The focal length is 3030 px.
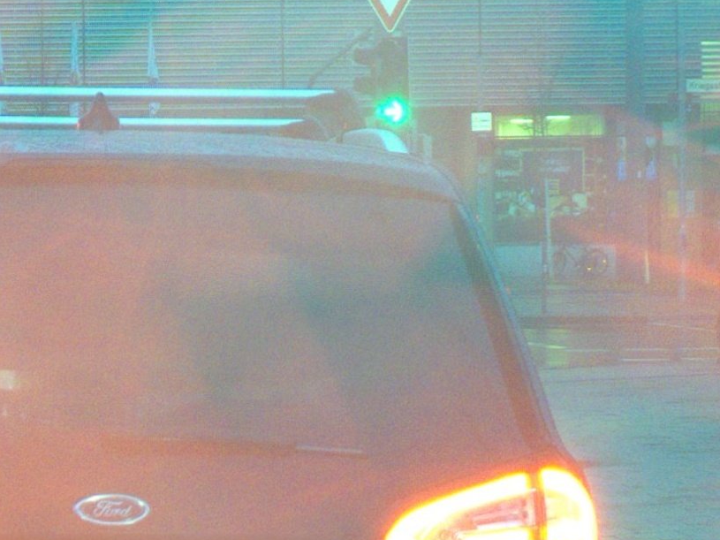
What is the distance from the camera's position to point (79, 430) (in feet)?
15.5

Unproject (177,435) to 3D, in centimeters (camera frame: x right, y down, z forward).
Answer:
(-29, 26, 474)

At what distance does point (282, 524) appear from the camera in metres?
4.72

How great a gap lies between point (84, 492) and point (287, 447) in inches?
13.0

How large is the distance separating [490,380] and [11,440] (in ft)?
2.55

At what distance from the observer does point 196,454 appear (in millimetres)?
4744

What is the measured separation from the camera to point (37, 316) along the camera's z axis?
15.6ft

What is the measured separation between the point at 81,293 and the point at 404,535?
2.07ft

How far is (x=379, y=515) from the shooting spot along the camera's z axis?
190 inches

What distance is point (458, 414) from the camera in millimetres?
4902

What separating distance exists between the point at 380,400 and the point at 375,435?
63 mm

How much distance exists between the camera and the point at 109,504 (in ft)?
15.5

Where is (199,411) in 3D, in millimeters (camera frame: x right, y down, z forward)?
(-253, 221, 4754)

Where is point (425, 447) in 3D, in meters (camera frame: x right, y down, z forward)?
(0.10, 0.28, 4.76)

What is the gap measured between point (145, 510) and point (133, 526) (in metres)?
0.04

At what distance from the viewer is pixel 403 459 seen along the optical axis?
15.7 ft

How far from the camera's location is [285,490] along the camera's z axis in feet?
15.5

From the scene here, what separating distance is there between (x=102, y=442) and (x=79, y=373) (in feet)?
0.38
